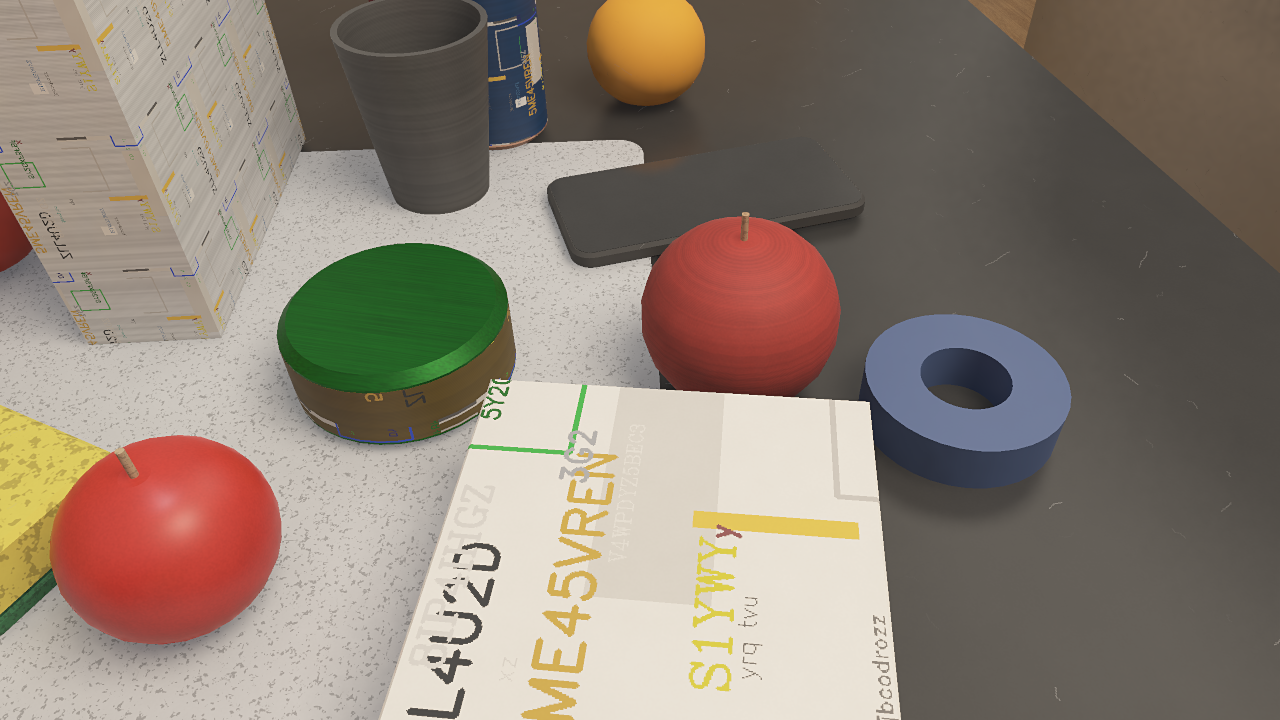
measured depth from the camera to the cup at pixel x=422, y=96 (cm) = 40.1
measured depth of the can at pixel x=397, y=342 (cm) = 32.8
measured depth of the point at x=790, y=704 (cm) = 21.6
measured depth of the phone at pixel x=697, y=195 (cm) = 44.2
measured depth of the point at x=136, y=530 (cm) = 24.7
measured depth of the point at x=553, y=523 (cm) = 25.6
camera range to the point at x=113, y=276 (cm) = 36.1
